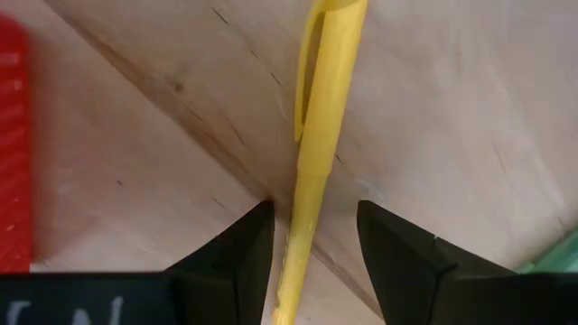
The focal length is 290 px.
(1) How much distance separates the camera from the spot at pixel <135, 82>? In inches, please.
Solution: The depth is 3.6 inches.
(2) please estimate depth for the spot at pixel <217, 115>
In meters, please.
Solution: The depth is 0.097 meters.
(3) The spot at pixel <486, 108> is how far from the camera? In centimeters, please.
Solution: About 10.4 centimeters from the camera.
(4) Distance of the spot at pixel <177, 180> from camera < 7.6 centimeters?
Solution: no
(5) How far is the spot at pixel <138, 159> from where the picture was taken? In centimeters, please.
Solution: Looks like 9.9 centimeters.
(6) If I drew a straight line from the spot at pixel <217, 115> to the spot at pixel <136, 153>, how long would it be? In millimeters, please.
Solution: About 30 millimeters apart.
